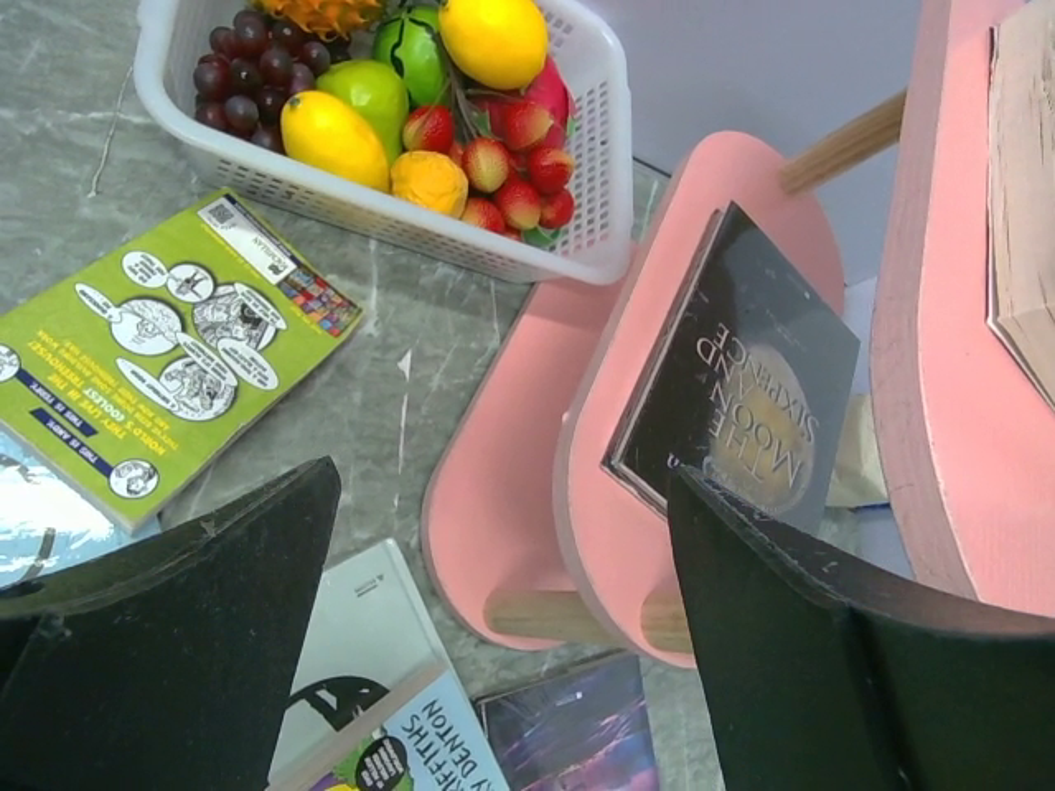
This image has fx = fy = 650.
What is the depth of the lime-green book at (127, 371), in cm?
39.5
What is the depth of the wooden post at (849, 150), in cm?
47.6
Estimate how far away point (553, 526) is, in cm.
51.1
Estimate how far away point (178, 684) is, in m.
0.083
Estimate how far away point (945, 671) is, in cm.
5.2
